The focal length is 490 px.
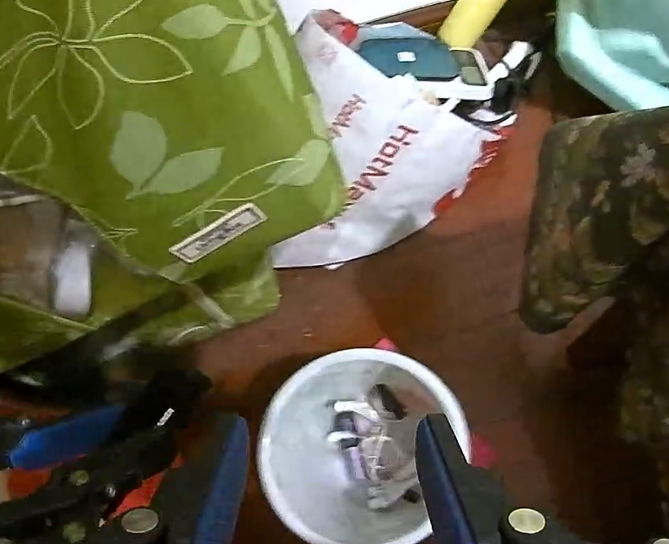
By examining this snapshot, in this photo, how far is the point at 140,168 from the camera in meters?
0.226

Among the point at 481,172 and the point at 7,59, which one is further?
the point at 481,172

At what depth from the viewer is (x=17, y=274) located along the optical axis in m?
0.283

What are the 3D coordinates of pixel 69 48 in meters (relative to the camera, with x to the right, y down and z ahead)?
(-0.101, -0.089, 0.155)

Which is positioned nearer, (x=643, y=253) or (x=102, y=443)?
(x=102, y=443)

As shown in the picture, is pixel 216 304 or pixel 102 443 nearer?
pixel 102 443

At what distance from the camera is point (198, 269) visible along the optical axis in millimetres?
321

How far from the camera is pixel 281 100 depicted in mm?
242

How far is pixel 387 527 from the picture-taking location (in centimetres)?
43.0

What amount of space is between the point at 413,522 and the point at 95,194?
0.379 metres

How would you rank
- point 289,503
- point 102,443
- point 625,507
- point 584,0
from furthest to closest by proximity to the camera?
point 584,0 > point 625,507 > point 289,503 > point 102,443

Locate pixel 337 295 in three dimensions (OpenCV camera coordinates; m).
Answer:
(0.004, 0.032, 0.666)

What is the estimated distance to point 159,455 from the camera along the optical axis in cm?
16.7

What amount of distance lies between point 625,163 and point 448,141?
0.338 meters

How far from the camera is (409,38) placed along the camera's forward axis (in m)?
0.680

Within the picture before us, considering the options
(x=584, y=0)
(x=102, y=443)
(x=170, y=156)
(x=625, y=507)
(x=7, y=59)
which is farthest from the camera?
(x=584, y=0)

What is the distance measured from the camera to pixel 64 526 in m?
0.109

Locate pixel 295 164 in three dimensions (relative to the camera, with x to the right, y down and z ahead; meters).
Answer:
(-0.022, -0.062, 0.275)

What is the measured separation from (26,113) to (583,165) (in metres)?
0.297

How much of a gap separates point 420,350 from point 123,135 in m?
0.487

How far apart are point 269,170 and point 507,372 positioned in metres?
0.439

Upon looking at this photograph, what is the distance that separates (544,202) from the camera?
336mm

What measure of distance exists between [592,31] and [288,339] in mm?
612
